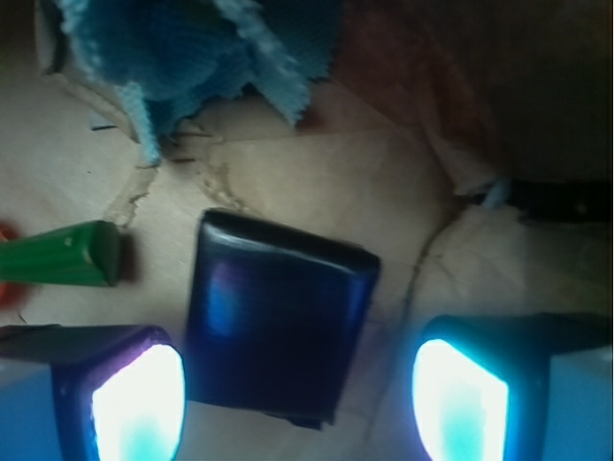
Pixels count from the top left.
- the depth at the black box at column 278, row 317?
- Roughly 7 cm from the viewpoint.
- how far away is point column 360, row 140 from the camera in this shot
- The camera is 10 cm from point column 360, row 140.
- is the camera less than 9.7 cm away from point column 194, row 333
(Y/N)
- Y
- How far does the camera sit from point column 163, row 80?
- Roughly 7 cm.
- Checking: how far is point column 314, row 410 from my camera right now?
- 8 cm or so.
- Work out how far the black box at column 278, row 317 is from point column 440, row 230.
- About 6 cm.
